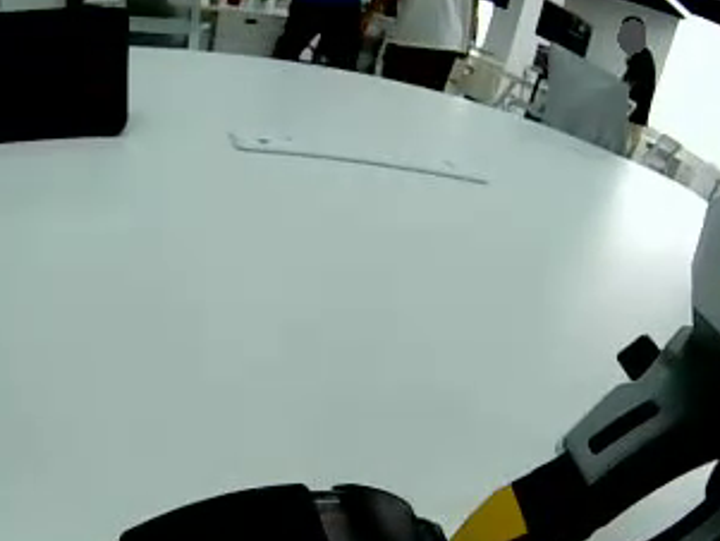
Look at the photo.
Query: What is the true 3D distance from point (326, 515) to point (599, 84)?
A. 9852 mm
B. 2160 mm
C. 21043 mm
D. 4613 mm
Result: B
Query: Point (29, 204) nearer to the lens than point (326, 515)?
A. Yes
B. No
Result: B
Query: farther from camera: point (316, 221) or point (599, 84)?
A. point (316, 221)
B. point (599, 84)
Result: B
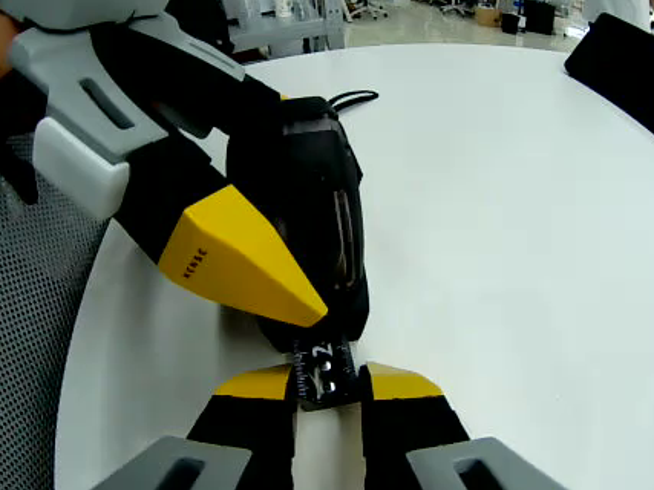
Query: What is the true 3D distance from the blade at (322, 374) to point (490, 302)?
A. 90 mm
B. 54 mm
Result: A
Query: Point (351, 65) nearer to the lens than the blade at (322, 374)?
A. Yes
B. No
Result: B
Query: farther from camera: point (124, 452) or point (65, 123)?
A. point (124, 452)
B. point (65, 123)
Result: A
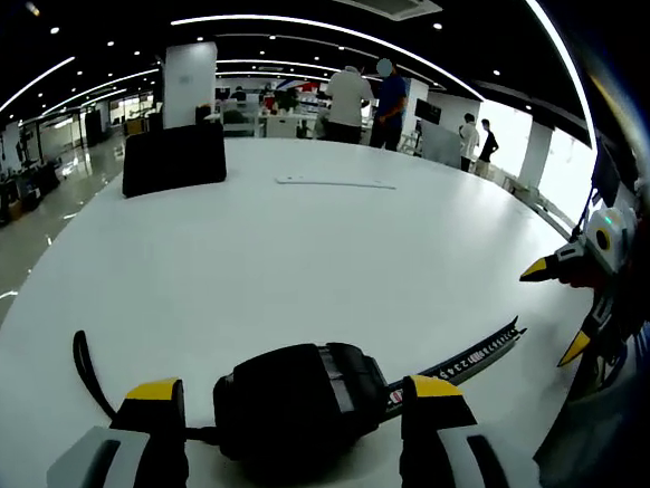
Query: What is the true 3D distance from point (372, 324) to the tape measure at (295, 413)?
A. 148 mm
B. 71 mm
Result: A
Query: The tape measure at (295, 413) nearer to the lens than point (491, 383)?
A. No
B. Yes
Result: B
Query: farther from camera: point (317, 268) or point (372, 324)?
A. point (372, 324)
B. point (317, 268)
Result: B
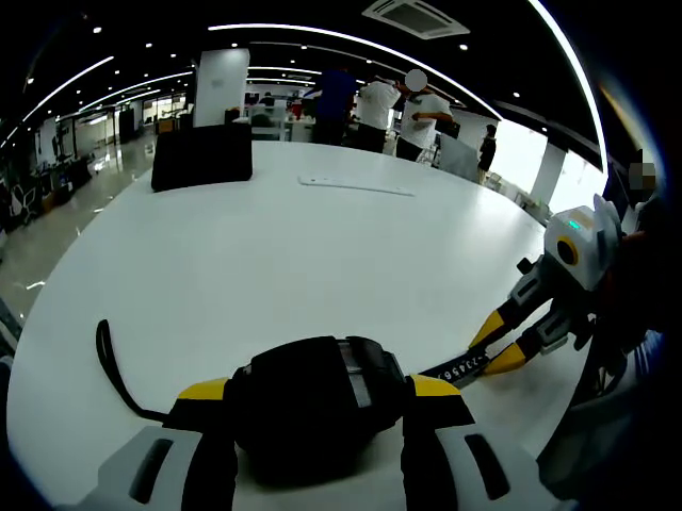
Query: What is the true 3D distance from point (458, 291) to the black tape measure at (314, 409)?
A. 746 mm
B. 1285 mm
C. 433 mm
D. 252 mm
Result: D
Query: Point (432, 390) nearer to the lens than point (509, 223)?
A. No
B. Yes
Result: B
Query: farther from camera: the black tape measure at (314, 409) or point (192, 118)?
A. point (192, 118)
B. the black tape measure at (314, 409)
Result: A
